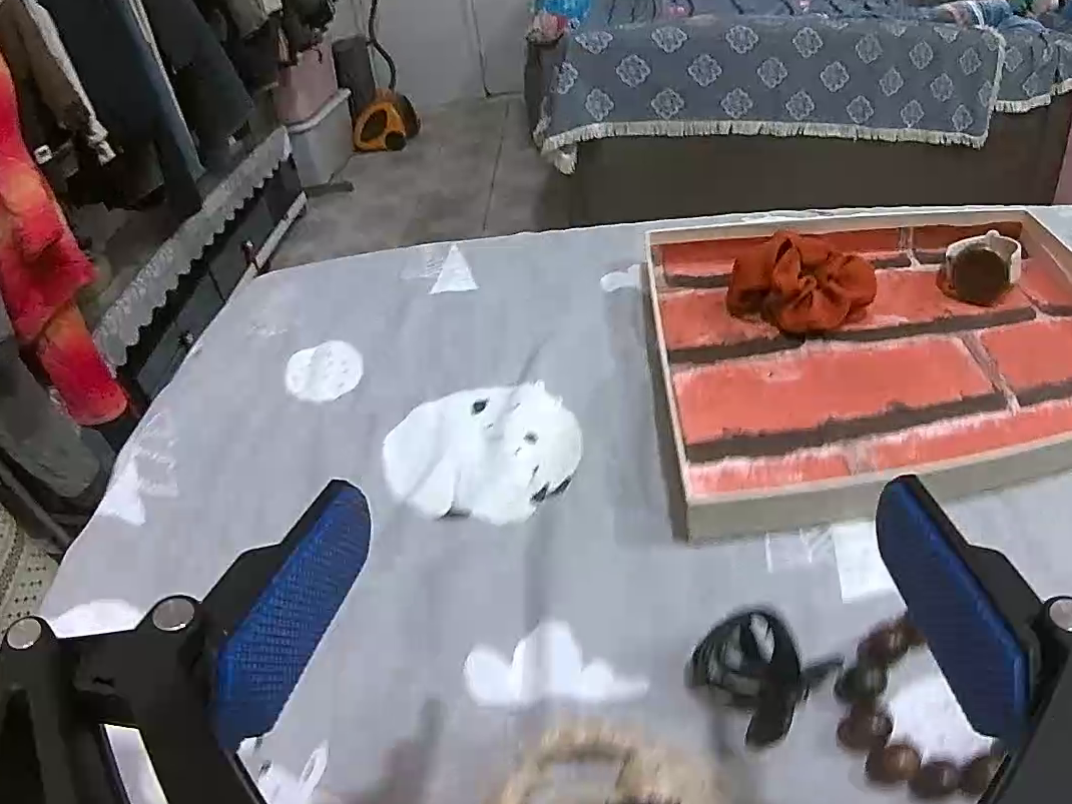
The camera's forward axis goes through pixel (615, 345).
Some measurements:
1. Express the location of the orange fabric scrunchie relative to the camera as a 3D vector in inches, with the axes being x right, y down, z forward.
(4.3, -0.7, 14.9)
